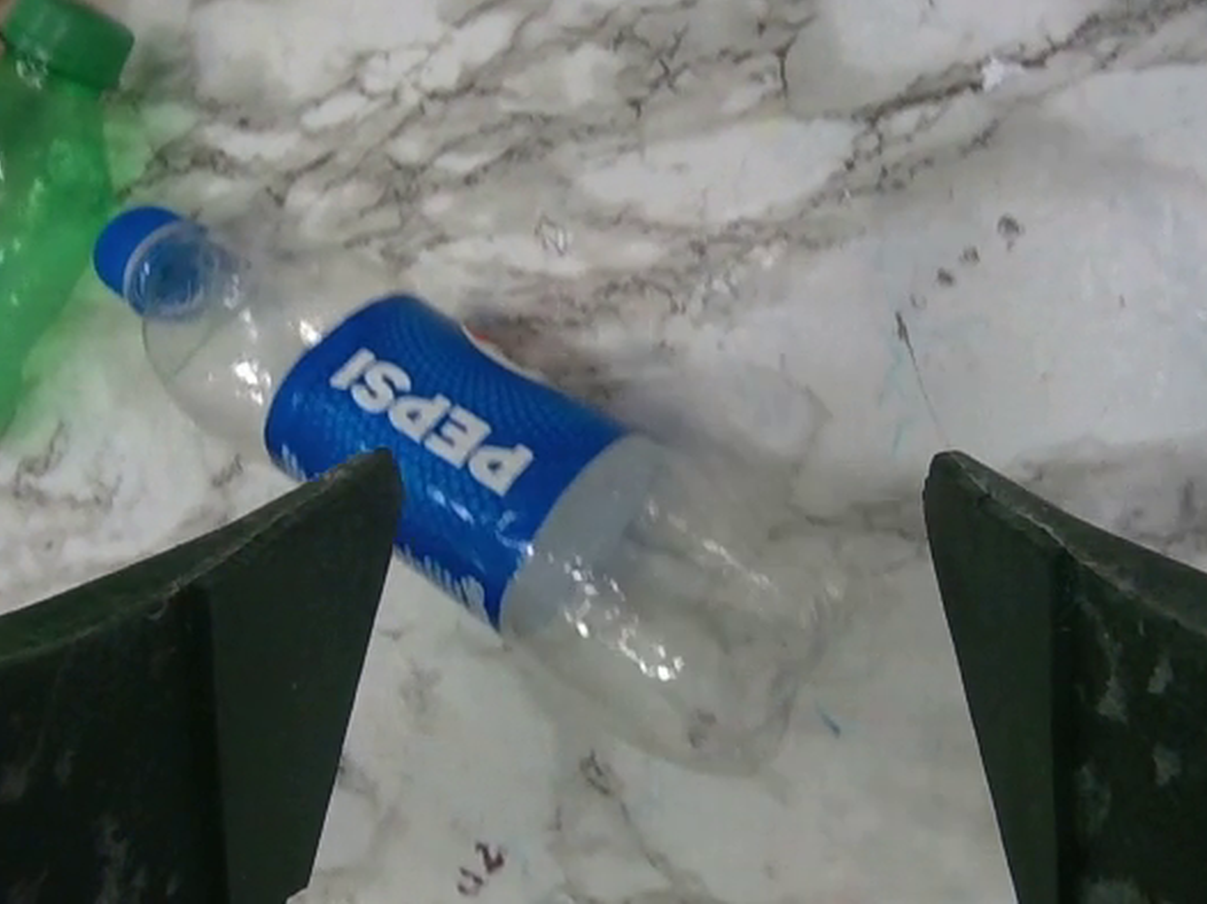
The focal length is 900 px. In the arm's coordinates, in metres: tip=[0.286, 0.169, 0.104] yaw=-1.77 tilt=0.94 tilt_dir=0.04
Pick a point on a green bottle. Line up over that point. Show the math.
Green bottle: at (30, 152)
Where the gripper would land: (780, 444)
Gap right in the image ≈ -0.212 m
Gap up in the image ≈ 0.087 m
Image right, in the arm's axes = (cos(yaw), sin(yaw)) = (cos(-1.77), sin(-1.77)) = (-0.198, -0.980)
Image up, in the arm's axes = (-sin(yaw), cos(yaw)) = (0.980, -0.198)
Move = gap right * image right + gap up * image up = -0.212 * (-0.198, -0.980) + 0.087 * (0.980, -0.198) = (0.127, 0.191) m
Target = tip + move = (0.286, 0.169) + (0.127, 0.191) = (0.413, 0.360) m
Distance to move = sqrt(0.127^2 + 0.191^2) = 0.229 m
Lined up already (within 0.02 m)? 0.229 >= 0.02, so no
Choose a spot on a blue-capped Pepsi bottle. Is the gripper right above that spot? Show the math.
Blue-capped Pepsi bottle: at (597, 542)
Where the gripper would land: (780, 444)
Gap right in the image ≈ -0.031 m
Gap up in the image ≈ -0.018 m
Image right, in the arm's axes = (cos(yaw), sin(yaw)) = (cos(-1.77), sin(-1.77)) = (-0.198, -0.980)
Image up, in the arm's axes = (-sin(yaw), cos(yaw)) = (0.980, -0.198)
Move = gap right * image right + gap up * image up = -0.031 * (-0.198, -0.980) + (-0.018) * (0.980, -0.198) = (-0.012, 0.034) m
Target = tip + move = (0.286, 0.169) + (-0.012, 0.034) = (0.274, 0.203) m
Distance to move = sqrt((-0.012)^2 + 0.034^2) = 0.036 m
Lined up (within 0.02 m)? 0.036 >= 0.02, so no
